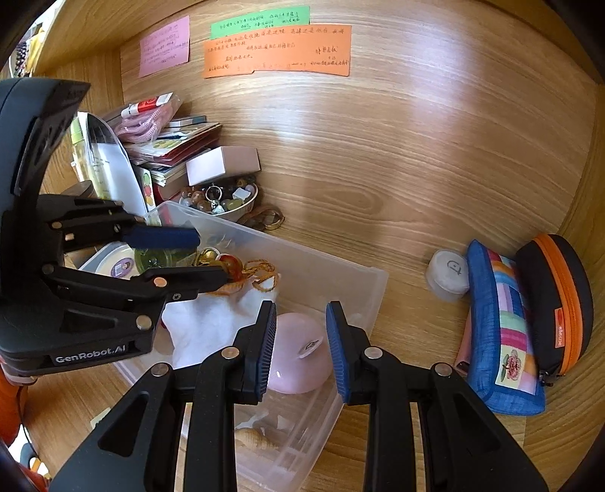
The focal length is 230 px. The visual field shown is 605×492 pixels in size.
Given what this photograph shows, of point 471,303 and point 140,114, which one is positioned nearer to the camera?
point 471,303

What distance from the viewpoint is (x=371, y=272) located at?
0.17m

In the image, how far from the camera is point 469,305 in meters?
0.23

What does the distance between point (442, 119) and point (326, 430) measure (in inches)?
11.07

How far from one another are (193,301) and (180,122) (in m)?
0.25

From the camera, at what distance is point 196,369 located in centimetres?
7.3

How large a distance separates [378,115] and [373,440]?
0.27 metres

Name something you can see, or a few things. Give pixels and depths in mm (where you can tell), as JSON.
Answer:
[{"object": "white cloth", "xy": [212, 326], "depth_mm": 145}, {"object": "seashell", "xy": [253, 439], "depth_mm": 129}, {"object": "clear plastic bin", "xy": [321, 257]}, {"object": "black-orange case", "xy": [556, 299]}, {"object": "white tin", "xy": [448, 274], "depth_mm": 237}, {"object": "olive gourd charm", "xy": [227, 263]}]

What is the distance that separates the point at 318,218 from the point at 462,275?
0.21 metres

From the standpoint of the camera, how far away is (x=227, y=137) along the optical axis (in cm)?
30.6

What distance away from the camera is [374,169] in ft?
0.83

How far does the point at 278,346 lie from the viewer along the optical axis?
0.15 meters

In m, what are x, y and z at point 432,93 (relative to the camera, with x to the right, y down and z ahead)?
(0.138, -0.163, 0.170)

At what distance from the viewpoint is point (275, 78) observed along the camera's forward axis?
0.23 metres

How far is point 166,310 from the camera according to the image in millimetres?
176

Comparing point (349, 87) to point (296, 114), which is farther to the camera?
point (296, 114)

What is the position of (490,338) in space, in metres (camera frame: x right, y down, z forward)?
(0.164, 0.074, 0.139)

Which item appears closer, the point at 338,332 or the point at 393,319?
the point at 338,332
